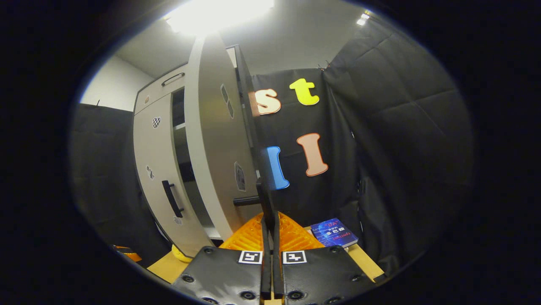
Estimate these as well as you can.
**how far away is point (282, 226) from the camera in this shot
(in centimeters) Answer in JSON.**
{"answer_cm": 10.6}

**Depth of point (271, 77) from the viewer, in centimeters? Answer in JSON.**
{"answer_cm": 91.8}

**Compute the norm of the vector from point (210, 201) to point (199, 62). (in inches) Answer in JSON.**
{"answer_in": 5.7}

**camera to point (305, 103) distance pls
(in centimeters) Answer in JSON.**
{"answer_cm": 91.6}

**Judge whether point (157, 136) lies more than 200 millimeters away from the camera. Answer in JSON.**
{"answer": true}

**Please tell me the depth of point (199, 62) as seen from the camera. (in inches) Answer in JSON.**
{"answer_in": 3.4}

